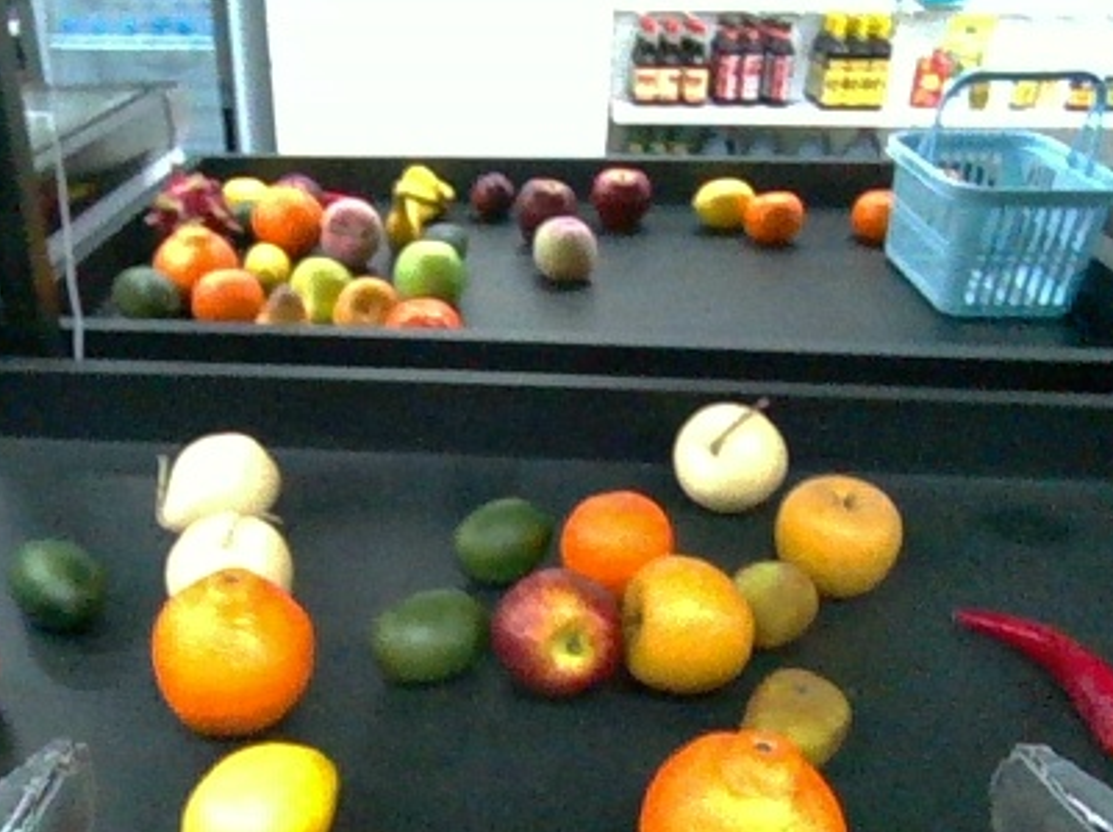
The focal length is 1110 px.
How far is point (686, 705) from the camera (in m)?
0.737
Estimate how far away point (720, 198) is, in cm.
166.6
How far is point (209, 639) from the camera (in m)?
0.678
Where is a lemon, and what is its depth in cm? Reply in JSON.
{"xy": [256, 822], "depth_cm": 58.7}
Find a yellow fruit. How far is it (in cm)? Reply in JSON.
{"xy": [717, 203], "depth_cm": 167.2}
